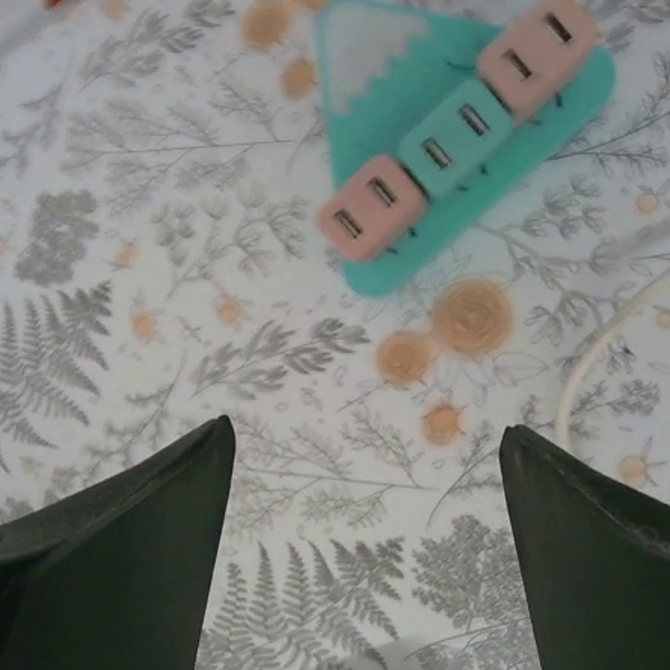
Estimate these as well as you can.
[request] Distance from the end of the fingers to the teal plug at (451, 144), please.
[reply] 127 millimeters.
